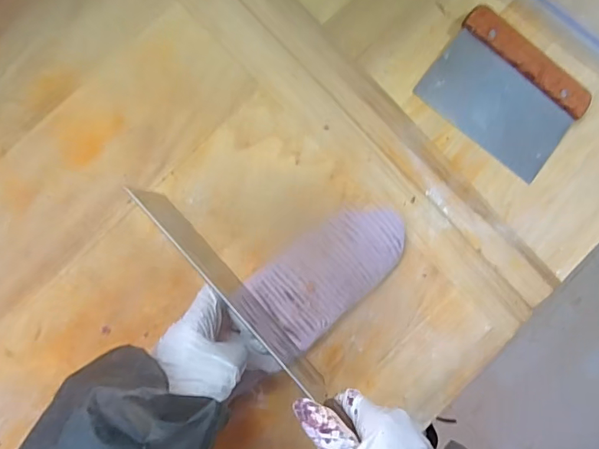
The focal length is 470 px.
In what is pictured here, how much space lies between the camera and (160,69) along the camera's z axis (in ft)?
1.445

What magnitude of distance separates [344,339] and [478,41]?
0.312 metres

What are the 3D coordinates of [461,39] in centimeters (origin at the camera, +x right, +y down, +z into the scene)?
(15.7, -17.8, 44.1)

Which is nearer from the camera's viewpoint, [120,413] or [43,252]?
[120,413]

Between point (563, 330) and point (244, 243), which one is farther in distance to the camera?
point (563, 330)

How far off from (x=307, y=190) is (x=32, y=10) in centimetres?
27.0

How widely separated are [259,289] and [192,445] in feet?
0.477

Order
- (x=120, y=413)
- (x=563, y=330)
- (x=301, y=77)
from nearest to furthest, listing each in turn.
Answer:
(x=120, y=413) < (x=301, y=77) < (x=563, y=330)

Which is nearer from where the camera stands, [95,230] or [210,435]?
[210,435]

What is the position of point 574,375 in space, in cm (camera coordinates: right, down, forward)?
(79.8, 43.8, 124.1)

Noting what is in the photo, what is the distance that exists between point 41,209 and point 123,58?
0.484 feet

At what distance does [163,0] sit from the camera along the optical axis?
0.442 m

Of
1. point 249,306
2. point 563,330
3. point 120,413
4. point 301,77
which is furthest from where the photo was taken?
point 563,330

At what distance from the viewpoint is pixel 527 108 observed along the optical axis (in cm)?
43.3

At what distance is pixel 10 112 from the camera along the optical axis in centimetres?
44.0

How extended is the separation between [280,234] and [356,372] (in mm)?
147

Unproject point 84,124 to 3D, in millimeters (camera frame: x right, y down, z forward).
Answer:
(-181, -85, 440)

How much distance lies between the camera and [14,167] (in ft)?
1.438

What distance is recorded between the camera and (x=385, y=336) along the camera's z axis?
431 millimetres

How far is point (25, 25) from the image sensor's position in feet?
1.433

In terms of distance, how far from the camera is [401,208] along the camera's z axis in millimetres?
435

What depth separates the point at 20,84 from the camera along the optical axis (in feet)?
1.445

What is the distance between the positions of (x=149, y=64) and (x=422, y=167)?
26.0 centimetres
